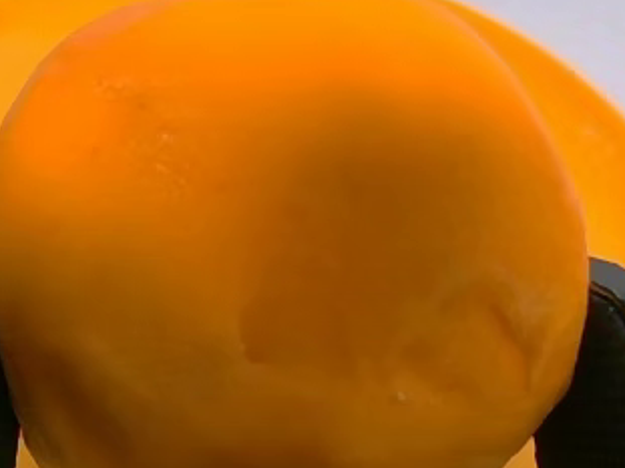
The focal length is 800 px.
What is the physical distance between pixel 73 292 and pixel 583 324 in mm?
50

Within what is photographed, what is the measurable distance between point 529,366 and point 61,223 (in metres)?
0.044

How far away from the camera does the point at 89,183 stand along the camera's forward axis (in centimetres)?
6.8

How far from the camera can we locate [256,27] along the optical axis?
2.96 inches

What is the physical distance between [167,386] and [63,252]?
15 mm

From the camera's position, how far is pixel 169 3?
7.7 centimetres

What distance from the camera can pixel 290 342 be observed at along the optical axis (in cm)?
6.8

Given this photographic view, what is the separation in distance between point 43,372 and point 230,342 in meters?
0.018

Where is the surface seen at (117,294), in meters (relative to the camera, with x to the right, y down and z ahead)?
(-0.017, 0.005, 0.066)

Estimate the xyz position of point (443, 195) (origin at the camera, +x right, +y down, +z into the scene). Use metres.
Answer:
(0.011, -0.003, 0.072)

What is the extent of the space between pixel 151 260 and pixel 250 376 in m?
0.013

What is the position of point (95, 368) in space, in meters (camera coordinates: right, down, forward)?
(-0.019, 0.012, 0.067)

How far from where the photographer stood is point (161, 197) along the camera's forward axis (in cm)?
6.8

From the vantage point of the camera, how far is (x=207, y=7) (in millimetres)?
76

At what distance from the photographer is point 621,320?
0.079m

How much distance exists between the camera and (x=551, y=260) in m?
0.076

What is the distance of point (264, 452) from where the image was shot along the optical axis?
6.7 cm
